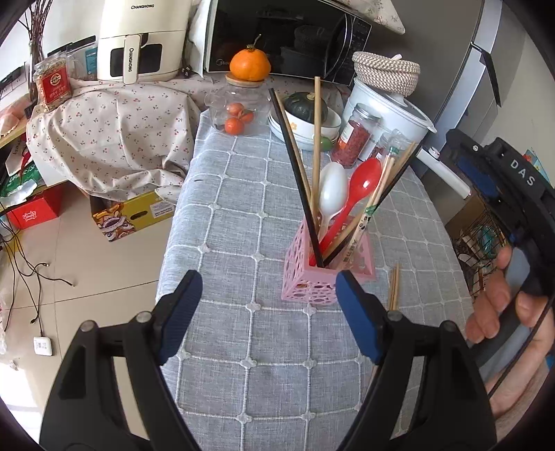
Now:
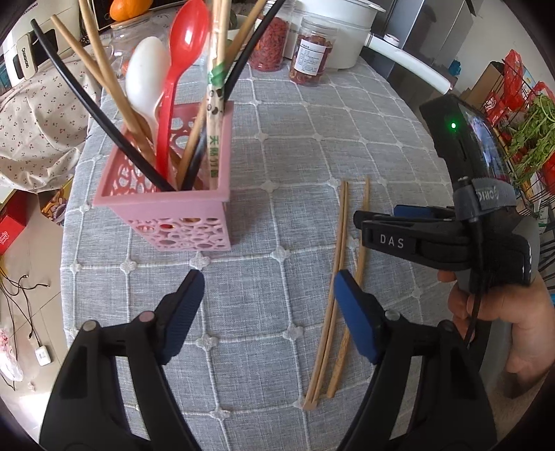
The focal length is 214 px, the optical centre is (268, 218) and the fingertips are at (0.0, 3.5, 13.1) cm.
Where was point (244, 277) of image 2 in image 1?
[336, 323]
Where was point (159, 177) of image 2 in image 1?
[321, 256]
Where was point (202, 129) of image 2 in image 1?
[350, 233]
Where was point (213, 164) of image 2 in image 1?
[347, 254]
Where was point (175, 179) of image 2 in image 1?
[321, 257]
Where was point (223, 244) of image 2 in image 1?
[332, 301]
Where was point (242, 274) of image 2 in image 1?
[335, 321]
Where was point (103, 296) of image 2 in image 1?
[223, 326]
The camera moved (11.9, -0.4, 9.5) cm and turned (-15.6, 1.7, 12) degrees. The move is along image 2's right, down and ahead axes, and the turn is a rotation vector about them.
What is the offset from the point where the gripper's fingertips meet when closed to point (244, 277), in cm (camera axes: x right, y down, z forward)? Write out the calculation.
Same point in image 1: (336, 323)
Lens distortion: too large to triangulate
Depth by eye: about 17.5 cm
Right of the camera: about -2.0 cm
Down from the camera: about 5.0 cm
From the fingertips = (right, down, depth) - fingertips = (-2.0, 5.0, 17.5) - (0.0, 3.5, 13.1) = (-2.0, 1.5, 4.4) cm
If I closed now, would that point be between the fingertips? no
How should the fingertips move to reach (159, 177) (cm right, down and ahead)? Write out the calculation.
Same point in image 1: (321, 256)
Lens distortion: too large to triangulate
Depth by eye: about 12.3 cm
Right of the camera: about -7.0 cm
Down from the camera: about -2.6 cm
From the fingertips = (right, down, depth) - fingertips = (-7.0, -2.6, 12.3) - (0.0, 3.5, 13.1) = (-7.0, -6.1, -0.8) cm
If I closed now, would that point be between the fingertips? no
